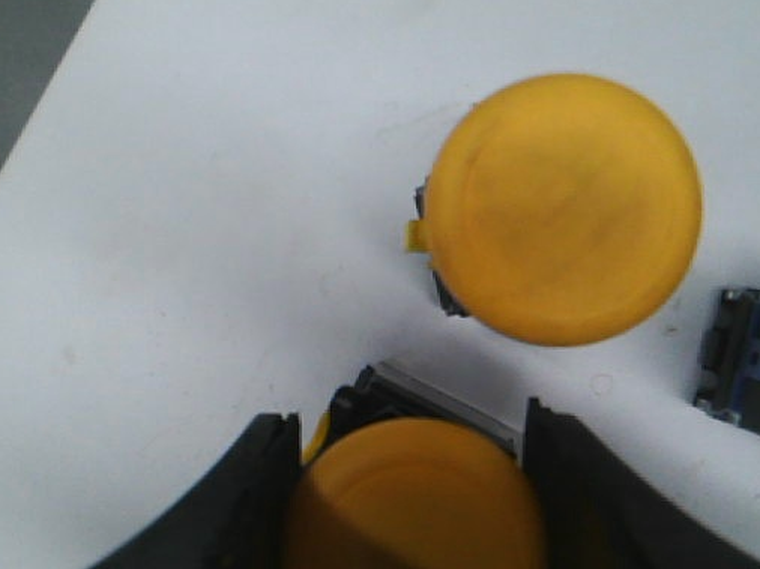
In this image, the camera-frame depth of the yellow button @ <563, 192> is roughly 10.0 centimeters.
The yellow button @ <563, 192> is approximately 3.8 centimeters in width.
